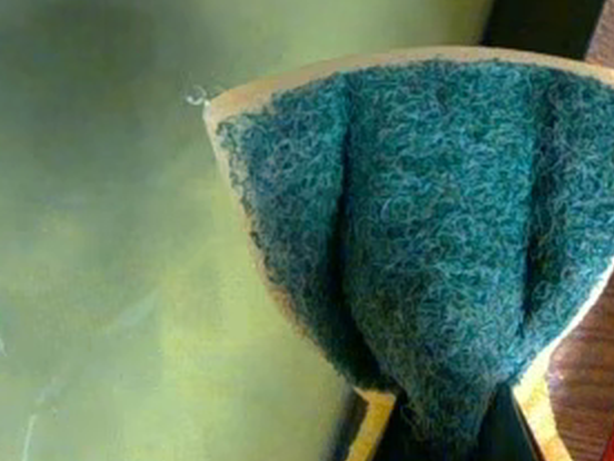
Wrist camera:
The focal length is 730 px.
Between point (583, 25) and the sponge at (441, 214), which is nearer the lens?
sponge at (441, 214)

Depth comparison between point (21, 101) and point (363, 217): which is farther?
point (21, 101)

distance camera point (1, 272)
Answer in inches.
6.4

